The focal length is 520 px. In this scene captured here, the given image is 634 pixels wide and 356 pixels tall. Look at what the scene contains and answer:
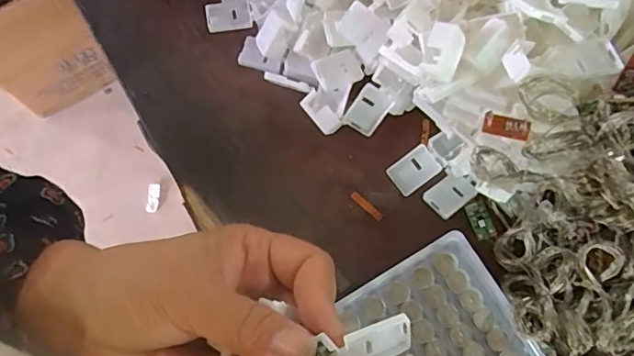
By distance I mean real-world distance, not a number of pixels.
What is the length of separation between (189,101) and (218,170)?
0.048m

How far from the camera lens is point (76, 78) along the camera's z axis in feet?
3.357

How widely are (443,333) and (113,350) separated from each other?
0.162 m

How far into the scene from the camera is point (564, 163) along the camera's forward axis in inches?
10.24

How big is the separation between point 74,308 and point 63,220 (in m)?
0.053

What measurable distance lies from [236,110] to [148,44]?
0.071m

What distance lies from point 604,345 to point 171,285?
206 millimetres

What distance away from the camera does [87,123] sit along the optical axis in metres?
1.116

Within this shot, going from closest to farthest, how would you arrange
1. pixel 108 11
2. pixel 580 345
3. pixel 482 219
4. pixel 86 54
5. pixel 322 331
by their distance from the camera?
pixel 322 331 → pixel 580 345 → pixel 482 219 → pixel 108 11 → pixel 86 54

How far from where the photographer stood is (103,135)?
1120 mm

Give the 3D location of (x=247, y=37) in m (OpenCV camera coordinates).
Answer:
(-0.043, -0.088, 0.326)

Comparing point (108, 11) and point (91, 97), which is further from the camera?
point (91, 97)

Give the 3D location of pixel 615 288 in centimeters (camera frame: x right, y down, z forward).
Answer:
(15.0, 5.6, 26.3)

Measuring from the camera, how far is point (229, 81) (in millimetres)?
325

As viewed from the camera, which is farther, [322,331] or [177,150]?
[177,150]

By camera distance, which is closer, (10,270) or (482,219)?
(10,270)

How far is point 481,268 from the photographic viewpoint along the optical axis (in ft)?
0.941

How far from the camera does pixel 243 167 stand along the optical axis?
312mm

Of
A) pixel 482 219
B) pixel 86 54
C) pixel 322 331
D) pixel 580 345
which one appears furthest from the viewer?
pixel 86 54

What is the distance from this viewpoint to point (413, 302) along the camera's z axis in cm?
27.6

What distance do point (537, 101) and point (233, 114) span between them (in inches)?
6.75

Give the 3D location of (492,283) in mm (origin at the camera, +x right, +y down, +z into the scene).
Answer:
(96, 58, 284)

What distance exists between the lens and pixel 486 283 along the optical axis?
28.5 cm
